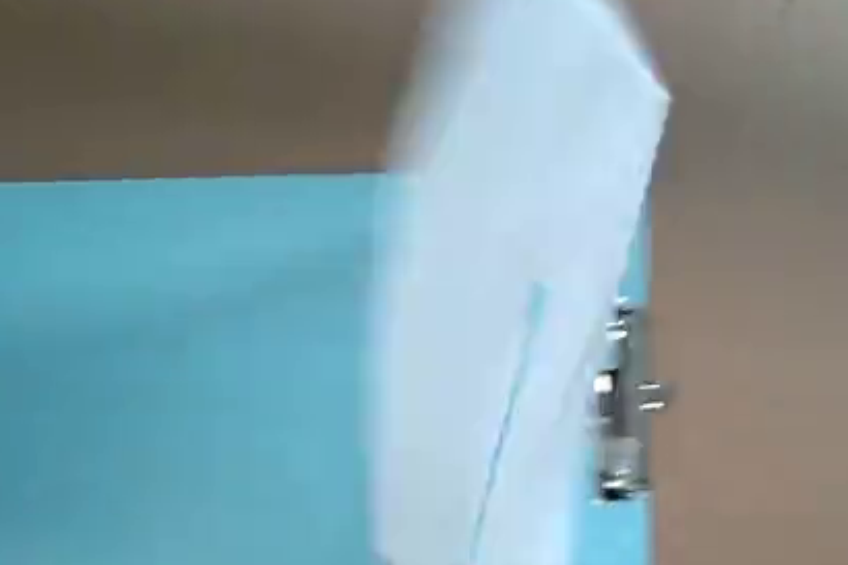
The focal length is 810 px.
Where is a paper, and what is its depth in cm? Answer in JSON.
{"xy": [534, 114], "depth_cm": 20.9}
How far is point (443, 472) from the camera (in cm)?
13.5
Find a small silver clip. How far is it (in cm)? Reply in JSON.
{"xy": [631, 398], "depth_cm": 38.7}
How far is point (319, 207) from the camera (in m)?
0.337
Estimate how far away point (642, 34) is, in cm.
36.5
